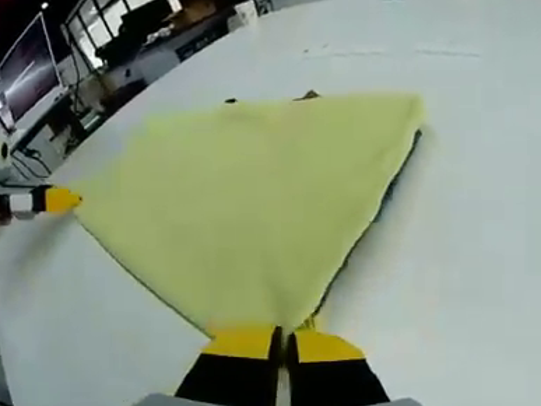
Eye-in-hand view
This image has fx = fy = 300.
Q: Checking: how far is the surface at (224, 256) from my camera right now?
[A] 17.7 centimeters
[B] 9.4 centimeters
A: A
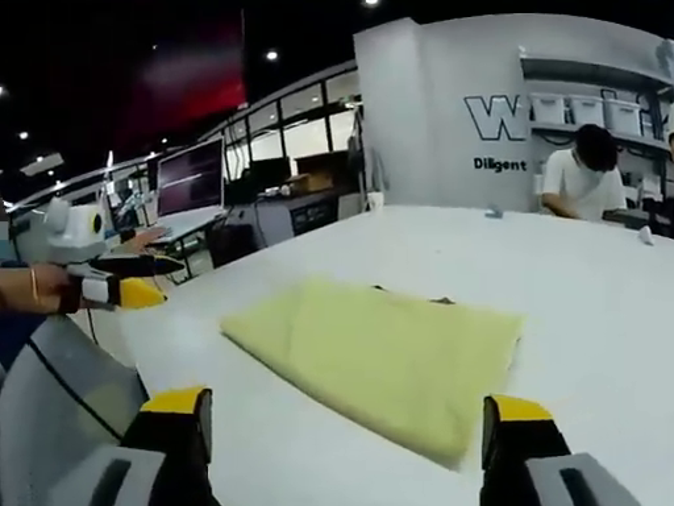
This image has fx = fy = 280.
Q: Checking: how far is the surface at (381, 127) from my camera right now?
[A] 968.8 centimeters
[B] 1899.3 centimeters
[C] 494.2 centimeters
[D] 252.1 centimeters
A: D
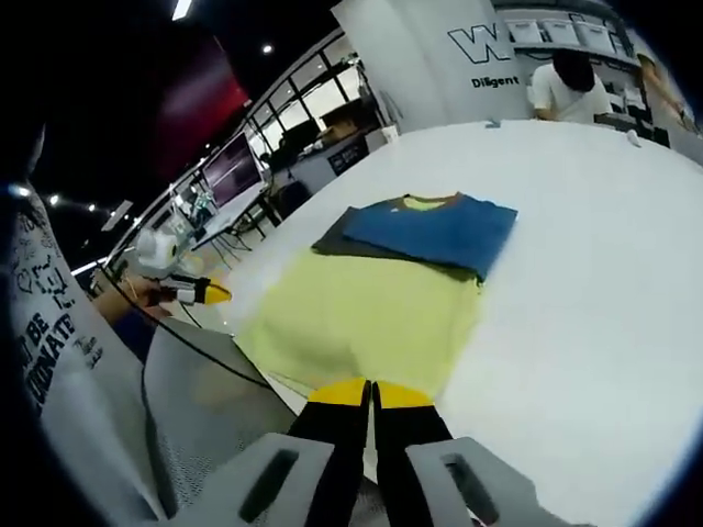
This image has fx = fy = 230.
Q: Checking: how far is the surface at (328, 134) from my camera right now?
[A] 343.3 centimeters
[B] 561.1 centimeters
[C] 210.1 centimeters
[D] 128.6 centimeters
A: C
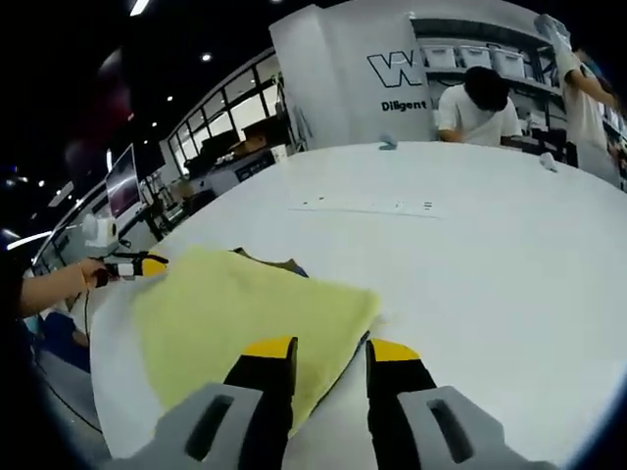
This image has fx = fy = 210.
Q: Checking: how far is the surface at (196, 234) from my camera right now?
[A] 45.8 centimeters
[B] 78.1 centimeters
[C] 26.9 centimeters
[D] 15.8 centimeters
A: A
